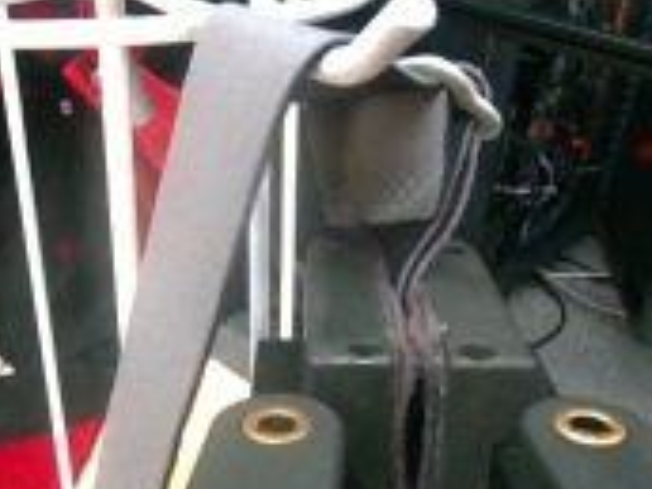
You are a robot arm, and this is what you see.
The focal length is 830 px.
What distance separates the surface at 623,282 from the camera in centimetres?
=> About 178.7 cm.
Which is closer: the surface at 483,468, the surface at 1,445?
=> That's the surface at 483,468.
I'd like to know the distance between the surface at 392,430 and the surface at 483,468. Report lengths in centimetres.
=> Just about 1.0 cm.
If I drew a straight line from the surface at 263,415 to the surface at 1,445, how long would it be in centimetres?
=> Around 29.3 cm.
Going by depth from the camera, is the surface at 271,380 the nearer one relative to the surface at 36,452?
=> yep
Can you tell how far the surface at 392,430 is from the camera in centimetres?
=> 8.3 cm from the camera.
